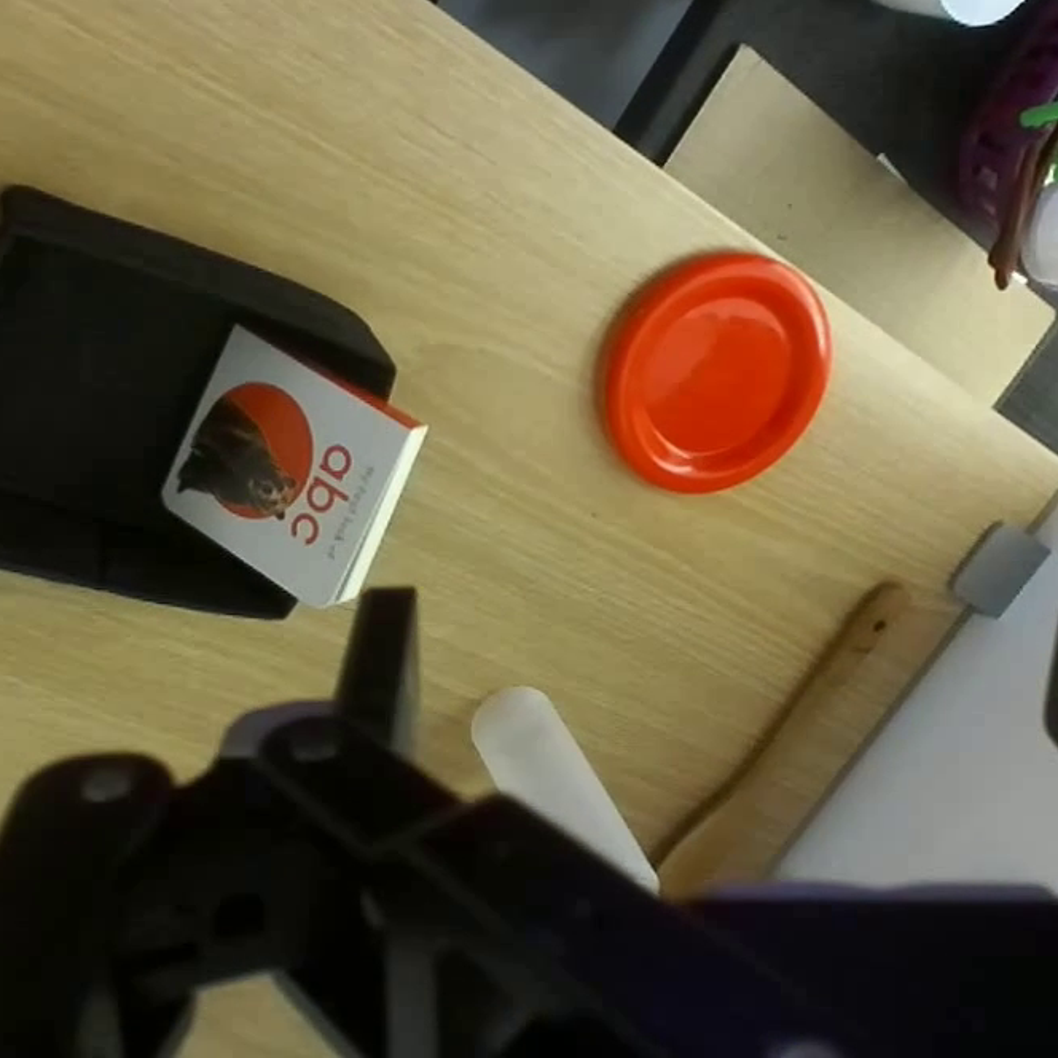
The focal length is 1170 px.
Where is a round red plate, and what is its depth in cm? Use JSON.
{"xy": [721, 343], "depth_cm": 62.9}
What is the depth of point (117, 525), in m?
0.550
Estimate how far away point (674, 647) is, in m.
0.720
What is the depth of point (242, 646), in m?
0.614
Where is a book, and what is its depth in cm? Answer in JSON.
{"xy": [289, 474], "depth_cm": 50.9}
